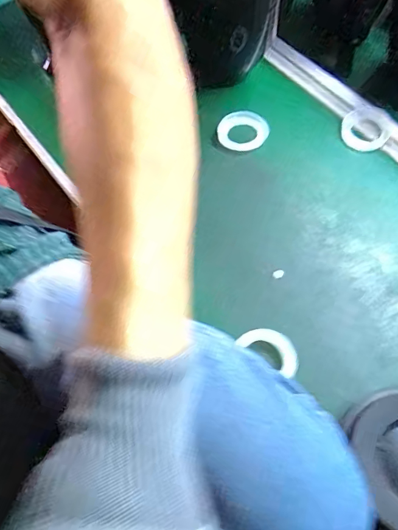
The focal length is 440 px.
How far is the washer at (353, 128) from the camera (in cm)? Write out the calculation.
Edges: (340, 131), (391, 131)
Actual size: about 6.4 cm
Size in pixels = 391 - 340 = 51 px
Depth = focal length * actual size / size in pixels = 440 * 6.4 / 51 = 55.2 cm
